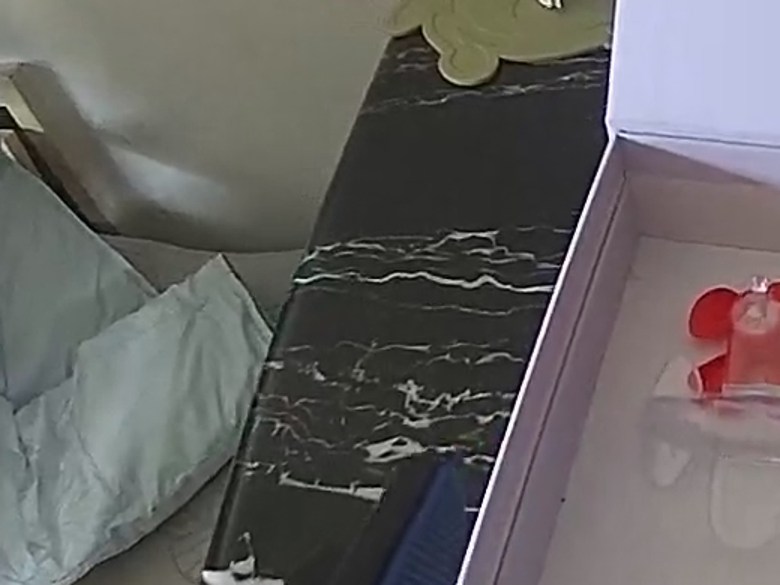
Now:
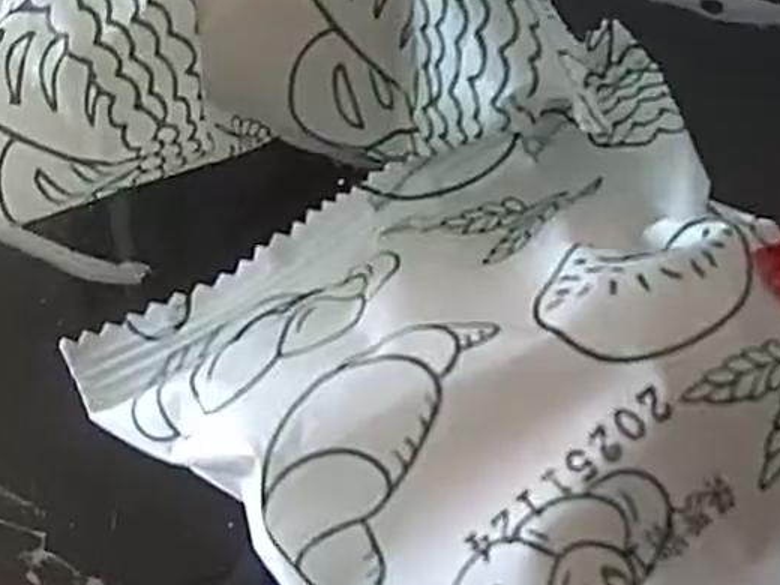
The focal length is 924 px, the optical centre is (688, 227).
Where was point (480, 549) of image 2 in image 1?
out of view
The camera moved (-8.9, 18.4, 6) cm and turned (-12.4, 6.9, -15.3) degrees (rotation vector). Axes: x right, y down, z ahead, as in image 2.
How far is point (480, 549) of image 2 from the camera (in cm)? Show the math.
In image 1: out of view, so can't triangulate
Estimated depth ~ 8.2 cm
